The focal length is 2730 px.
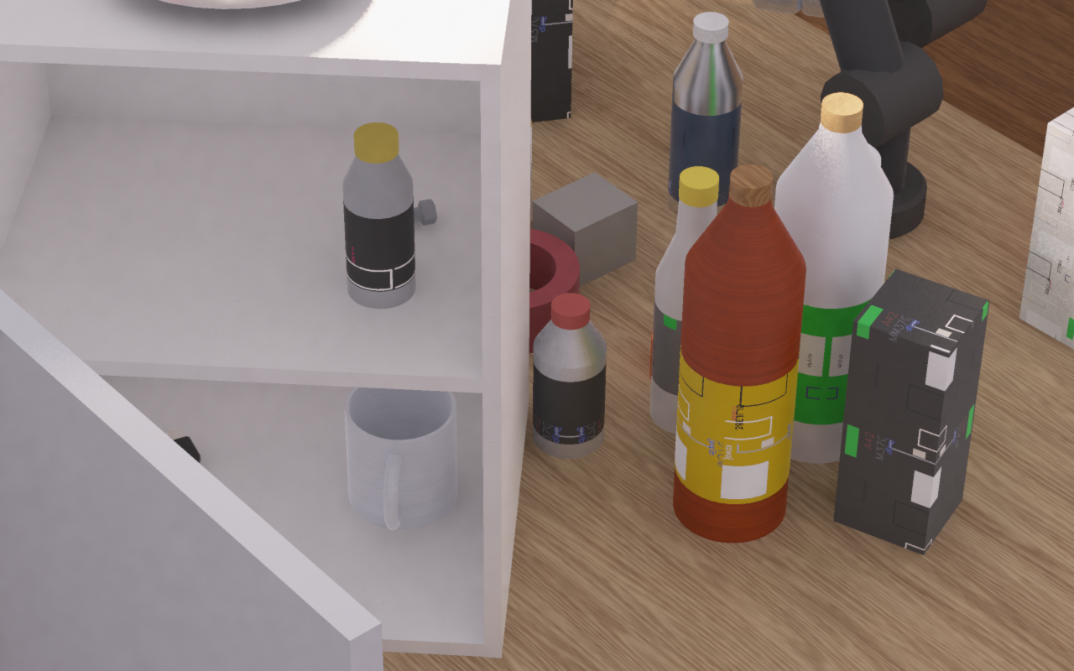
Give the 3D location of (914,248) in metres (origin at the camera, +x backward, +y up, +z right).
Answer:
(-2.389, 0.076, 0.330)

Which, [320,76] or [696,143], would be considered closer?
[320,76]

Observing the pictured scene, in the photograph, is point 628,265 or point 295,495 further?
point 628,265

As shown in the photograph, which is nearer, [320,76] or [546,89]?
[320,76]

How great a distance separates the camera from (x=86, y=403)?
4.939 ft

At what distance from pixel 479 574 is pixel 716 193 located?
339 millimetres

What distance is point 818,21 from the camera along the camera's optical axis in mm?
2894

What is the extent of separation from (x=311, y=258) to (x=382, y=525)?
251 mm

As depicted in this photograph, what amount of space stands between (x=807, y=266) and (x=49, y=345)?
69.7cm

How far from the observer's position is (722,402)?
200.6cm

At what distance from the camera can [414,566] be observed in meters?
2.05

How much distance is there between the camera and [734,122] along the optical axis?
7.760ft

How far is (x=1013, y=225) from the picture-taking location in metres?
2.42

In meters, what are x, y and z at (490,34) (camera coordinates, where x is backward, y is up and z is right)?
(-1.701, 0.187, -0.029)

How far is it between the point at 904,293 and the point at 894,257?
14.53 inches

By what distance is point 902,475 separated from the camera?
2.05 meters

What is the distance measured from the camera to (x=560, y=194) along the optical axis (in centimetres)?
234.4
